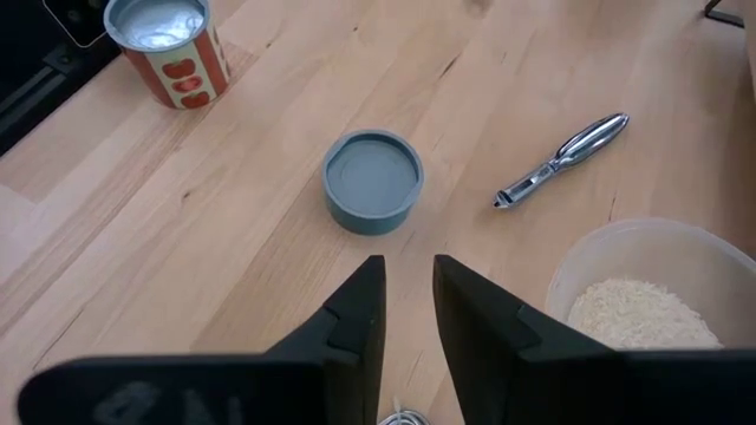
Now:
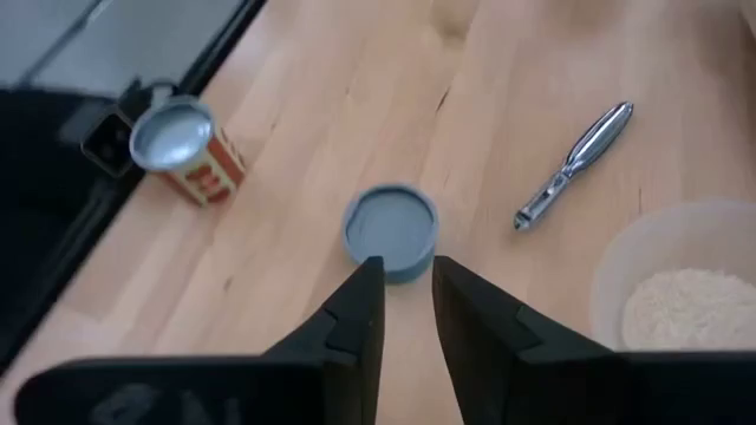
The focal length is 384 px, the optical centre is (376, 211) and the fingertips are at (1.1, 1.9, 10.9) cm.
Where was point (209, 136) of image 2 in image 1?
[200, 29]
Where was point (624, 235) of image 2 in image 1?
[595, 234]
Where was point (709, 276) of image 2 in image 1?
[654, 290]
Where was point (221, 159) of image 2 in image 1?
[206, 60]
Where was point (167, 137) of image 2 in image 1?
[150, 17]
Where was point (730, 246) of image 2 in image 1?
[680, 266]
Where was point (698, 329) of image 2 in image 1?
[633, 335]
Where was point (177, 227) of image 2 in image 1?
[141, 122]
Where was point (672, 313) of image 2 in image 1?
[615, 316]
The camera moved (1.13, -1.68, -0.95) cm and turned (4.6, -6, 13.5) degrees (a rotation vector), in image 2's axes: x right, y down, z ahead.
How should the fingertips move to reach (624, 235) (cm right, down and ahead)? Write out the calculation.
In image 1: (595, 234)
Lens distortion: small
With the camera's turn undone = (595, 234) rotated by (-4.6, 6, -13.5) degrees = (655, 207)
Parallax in x = 655 - 624 = 31 px
Pixels from centre = 655 - 376 = 279 px
Depth = (focal length · move right - pixels from centre · move ahead) / parallax = (384 · 1.13 - 279 · (-0.95)) / 31 = (433.92 - (-265.05)) / 31 = 698.97 / 31 = 22.5 cm
Right of the camera ≈ 14.7 cm
Down from the camera ≈ 1.4 cm
Offset = (right, down, depth) - fingertips = (14.7, 1.4, 22.5) - (1.1, 1.9, 10.9) = (13.6, -0.5, 11.6) cm
Would closing now pinch that exact spot? no
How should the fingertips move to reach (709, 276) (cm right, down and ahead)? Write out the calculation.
In image 1: (654, 290)
Lens distortion: small
With the camera's turn undone = (654, 290) rotated by (-4.6, 6, -13.5) degrees = (741, 251)
Parallax in x = 741 - 709 = 32 px
Pixels from centre = 741 - 376 = 365 px
Depth = (focal length · move right - pixels from centre · move ahead) / parallax = (384 · 1.13 - 365 · (-0.95)) / 32 = (433.92 - (-346.75)) / 32 = 780.67 / 32 = 24.4 cm
Right of the camera ≈ 21.5 cm
Down from the camera ≈ 4.2 cm
Offset = (right, down, depth) - fingertips = (21.5, 4.2, 24.4) - (1.1, 1.9, 10.9) = (20.4, 2.3, 13.5) cm
Would closing now pinch that exact spot? no
